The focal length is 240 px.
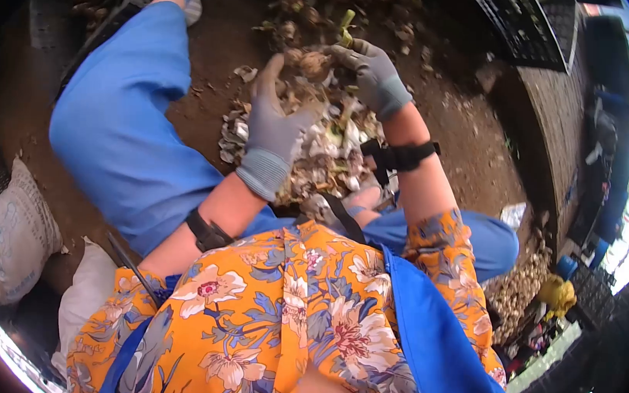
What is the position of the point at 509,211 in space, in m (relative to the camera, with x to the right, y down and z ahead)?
(0.988, 0.082, 0.903)

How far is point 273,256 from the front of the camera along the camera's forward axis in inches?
7.76

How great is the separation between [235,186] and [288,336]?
168mm

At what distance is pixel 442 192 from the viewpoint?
290 mm

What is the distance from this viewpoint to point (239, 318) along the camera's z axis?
15.4 cm

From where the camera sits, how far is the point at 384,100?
285 mm

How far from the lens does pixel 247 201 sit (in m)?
0.258

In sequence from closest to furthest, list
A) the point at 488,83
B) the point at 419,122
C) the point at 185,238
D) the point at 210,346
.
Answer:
the point at 210,346 < the point at 185,238 < the point at 419,122 < the point at 488,83

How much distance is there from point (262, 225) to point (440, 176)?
0.906 feet

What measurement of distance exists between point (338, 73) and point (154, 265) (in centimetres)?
37.2

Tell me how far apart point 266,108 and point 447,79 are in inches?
23.86

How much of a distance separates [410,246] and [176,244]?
318 millimetres

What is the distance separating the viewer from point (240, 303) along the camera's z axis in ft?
0.532

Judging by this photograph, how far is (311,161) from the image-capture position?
0.545 metres

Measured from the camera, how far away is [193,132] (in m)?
0.538

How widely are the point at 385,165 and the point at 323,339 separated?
0.252 m

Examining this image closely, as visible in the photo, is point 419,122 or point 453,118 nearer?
point 419,122

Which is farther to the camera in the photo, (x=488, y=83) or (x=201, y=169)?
(x=488, y=83)

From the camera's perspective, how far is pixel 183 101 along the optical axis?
1.612 feet

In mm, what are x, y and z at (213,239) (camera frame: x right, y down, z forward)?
(-115, 50, 251)

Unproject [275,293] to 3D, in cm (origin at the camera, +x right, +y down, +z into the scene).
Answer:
(-3.2, 7.8, 17.8)

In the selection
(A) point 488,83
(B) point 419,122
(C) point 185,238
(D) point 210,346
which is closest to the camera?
(D) point 210,346

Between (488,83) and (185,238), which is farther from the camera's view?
(488,83)
